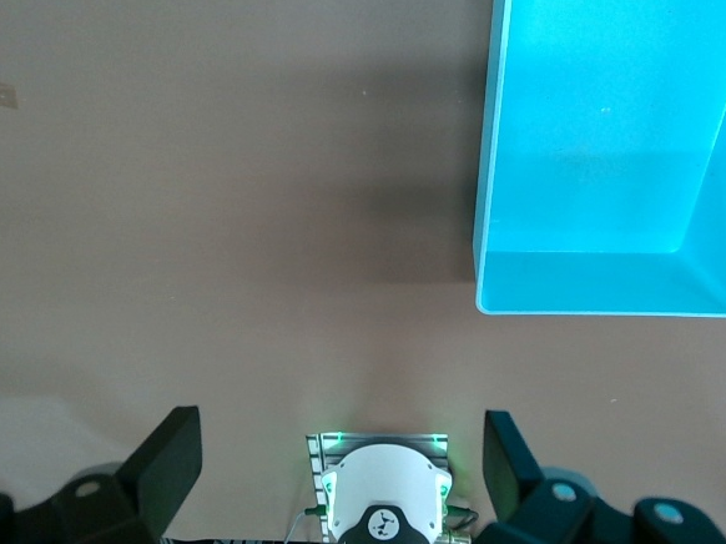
The gap from the gripper tips to the turquoise bin at column 599, row 297 is around 357 millimetres.
